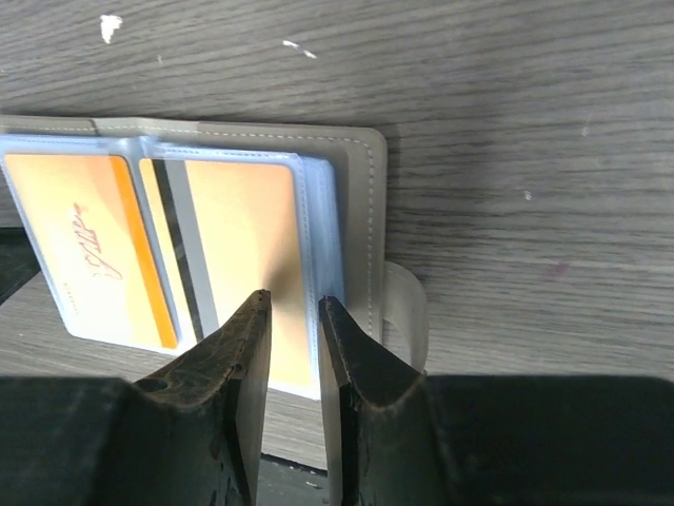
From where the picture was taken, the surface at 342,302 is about 0.15 meters away.
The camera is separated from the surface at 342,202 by 0.14 meters.
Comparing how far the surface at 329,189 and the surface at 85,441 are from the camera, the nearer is the surface at 85,441.
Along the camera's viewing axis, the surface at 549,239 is 0.12 meters out.
